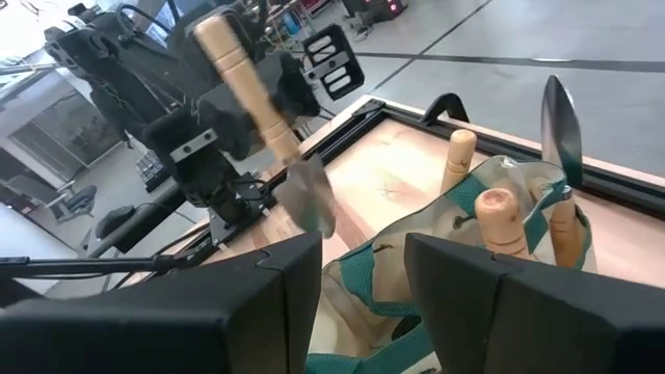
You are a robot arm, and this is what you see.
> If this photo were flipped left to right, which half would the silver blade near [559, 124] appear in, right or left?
left
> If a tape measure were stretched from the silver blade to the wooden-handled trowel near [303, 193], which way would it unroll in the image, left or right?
left
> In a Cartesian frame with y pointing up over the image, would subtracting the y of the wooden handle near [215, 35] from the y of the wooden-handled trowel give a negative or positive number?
negative
